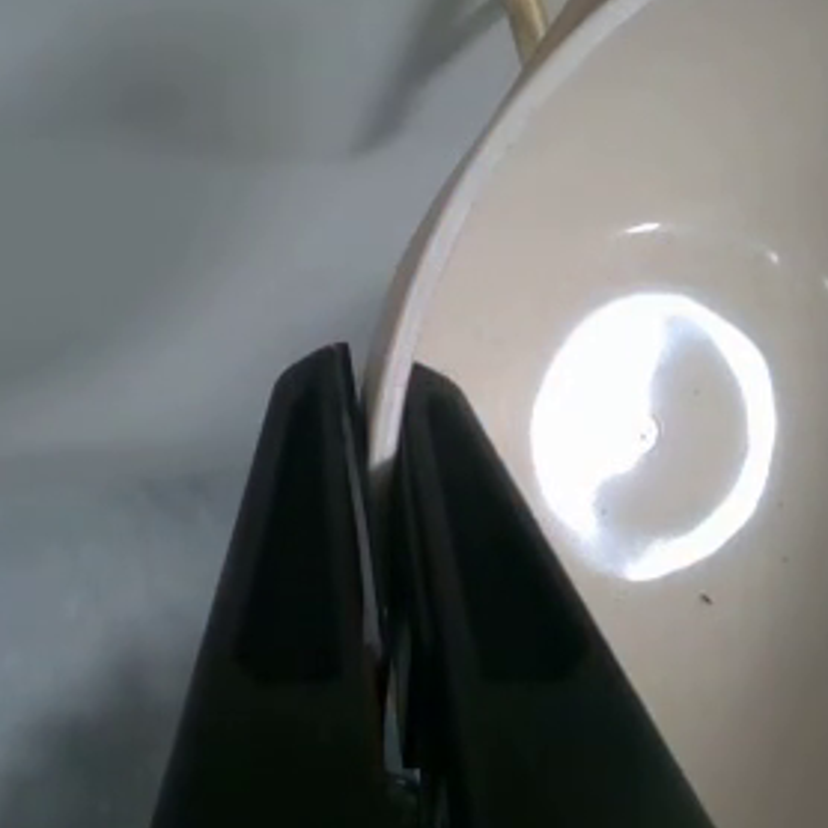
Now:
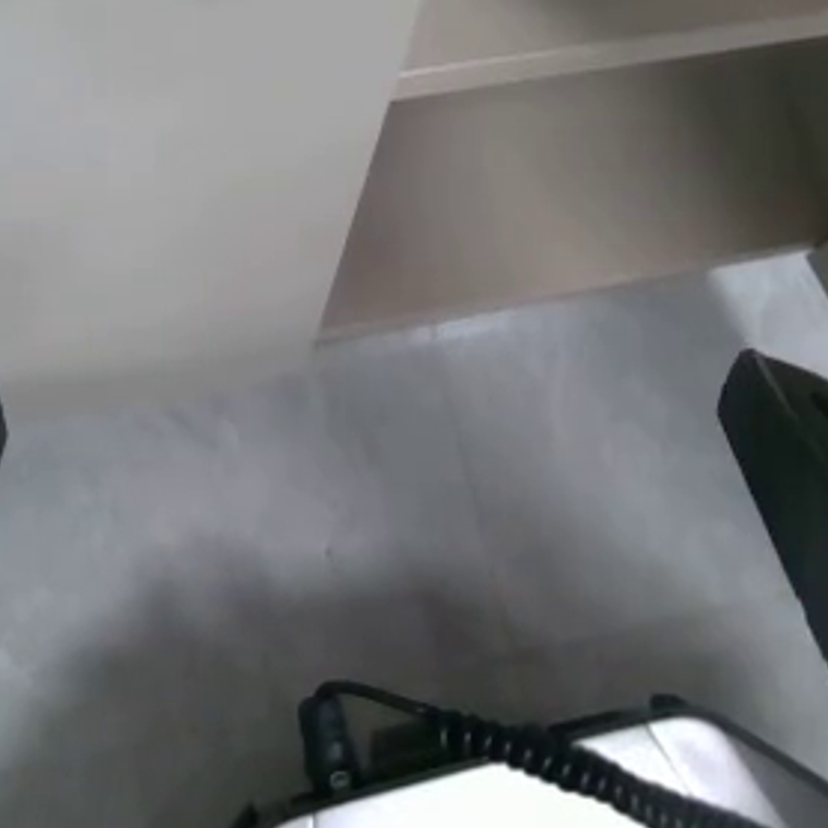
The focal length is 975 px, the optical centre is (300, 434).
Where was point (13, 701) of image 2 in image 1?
out of view
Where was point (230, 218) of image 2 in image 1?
[294, 335]
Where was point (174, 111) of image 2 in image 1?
[292, 253]
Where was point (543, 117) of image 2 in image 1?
hidden
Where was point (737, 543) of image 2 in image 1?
hidden
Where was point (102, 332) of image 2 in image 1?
[138, 418]
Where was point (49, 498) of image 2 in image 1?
[27, 566]
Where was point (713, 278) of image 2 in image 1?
hidden
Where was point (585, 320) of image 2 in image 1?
hidden
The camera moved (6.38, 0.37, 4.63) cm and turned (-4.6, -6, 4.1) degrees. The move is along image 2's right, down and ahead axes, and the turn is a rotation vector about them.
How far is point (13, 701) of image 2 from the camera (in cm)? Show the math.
Match in image 1: out of view, so can't triangulate
Estimated depth ≈ 70.6 cm
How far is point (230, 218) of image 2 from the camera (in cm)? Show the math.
Match in image 1: (294, 335)
Lens distortion: small
Without the rotation = (294, 335) rotated by (4.6, 6, -4.1) degrees = (387, 251)
Shift in x = 387 − 230 = 157 px
Pixels from centre = 387 − 300 = 87 px
Depth = (focal length × move right − pixels from centre × move ahead) ÷ shift = (975 × 6.38 − 87 × 4.63) ÷ 157 = (6220.5 − 402.81) ÷ 157 = 5817.69 ÷ 157 = 37.1 cm
